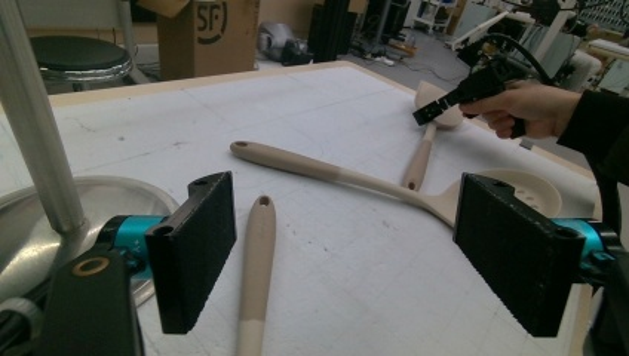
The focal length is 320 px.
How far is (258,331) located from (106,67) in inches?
43.68

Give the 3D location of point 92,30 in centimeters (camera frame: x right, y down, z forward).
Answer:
(-119.5, -79.3, 171.9)

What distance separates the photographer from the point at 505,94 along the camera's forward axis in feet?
1.406

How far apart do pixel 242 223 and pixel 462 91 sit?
362 millimetres

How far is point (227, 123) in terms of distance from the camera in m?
0.405

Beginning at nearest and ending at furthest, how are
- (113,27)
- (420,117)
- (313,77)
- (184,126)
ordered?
1. (184,126)
2. (420,117)
3. (313,77)
4. (113,27)

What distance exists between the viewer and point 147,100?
1.360 ft

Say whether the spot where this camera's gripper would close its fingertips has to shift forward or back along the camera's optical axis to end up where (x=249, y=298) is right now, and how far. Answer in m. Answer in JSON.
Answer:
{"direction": "forward", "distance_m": 0.092}

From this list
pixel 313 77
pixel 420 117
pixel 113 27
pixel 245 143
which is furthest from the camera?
pixel 113 27

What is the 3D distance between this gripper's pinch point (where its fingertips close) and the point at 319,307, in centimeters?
13.9

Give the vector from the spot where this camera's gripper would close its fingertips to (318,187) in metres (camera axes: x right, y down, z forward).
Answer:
(-0.006, 0.003, 0.224)

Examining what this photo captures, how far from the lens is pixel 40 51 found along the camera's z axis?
0.961m

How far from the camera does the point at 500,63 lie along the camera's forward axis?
1.409 ft

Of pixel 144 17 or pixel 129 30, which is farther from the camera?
pixel 144 17

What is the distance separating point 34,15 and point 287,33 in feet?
5.005

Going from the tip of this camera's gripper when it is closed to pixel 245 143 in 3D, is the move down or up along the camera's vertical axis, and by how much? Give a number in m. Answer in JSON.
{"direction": "up", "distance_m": 0.045}

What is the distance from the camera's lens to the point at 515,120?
442mm

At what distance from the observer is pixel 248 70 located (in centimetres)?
207.3

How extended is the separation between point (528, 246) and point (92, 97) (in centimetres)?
46.6

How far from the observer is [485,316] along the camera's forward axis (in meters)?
0.247

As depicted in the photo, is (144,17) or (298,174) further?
(144,17)

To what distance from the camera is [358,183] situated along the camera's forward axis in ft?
1.115

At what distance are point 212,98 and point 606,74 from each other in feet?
14.338

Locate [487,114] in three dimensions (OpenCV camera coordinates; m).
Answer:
(0.248, -0.090, 0.461)

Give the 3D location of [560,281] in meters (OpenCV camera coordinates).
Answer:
(0.052, 0.022, 0.067)

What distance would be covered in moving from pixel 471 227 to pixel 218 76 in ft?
1.657

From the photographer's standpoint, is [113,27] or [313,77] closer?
[313,77]
